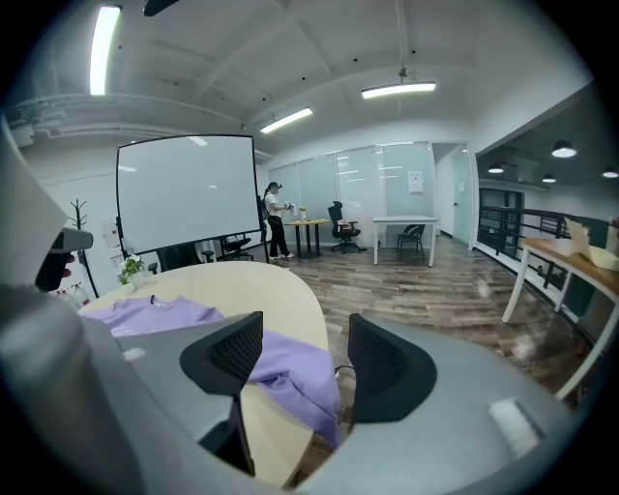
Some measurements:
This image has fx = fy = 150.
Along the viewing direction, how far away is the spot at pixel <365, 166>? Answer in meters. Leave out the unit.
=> 2.97
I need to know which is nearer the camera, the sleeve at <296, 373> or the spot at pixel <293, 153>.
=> sleeve at <296, 373>
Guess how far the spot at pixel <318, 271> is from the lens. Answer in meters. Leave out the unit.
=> 2.27
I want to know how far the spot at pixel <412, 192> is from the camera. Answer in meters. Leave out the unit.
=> 2.62
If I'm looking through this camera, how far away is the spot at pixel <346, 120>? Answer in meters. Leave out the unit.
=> 2.86
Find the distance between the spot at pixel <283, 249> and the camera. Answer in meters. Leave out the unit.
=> 3.02
